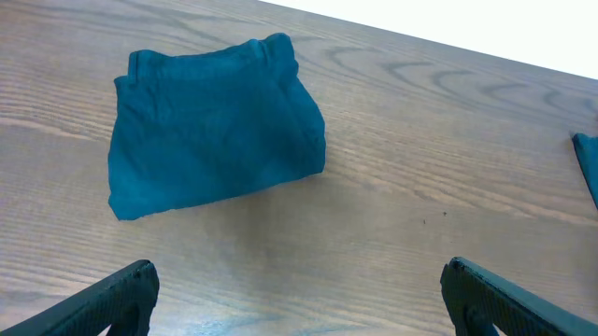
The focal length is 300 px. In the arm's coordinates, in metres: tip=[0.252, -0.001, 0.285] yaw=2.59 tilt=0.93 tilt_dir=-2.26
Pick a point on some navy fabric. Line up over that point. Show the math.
Navy fabric: pixel (219, 132)
Going straight down, the gripper lands at: (253, 305)
Gap right in the image: about -0.064 m
Gap up in the image: about 0.209 m
Image right, in the arm's axes = (cos(yaw), sin(yaw)) = (cos(2.59), sin(2.59)) = (-0.852, 0.524)
Image up, in the arm's axes = (-sin(yaw), cos(yaw)) = (-0.524, -0.852)
Move = gap right * image right + gap up * image up = -0.064 * (-0.852, 0.524) + 0.209 * (-0.524, -0.852) = (-0.055, -0.212) m
Target = tip + move = (0.252, -0.001) + (-0.055, -0.212) = (0.197, -0.213) m
Distance to move = sqrt((-0.055)^2 + (-0.212)^2) = 0.219 m
Lined up already (within 0.02 m)? 0.219 >= 0.02, so no
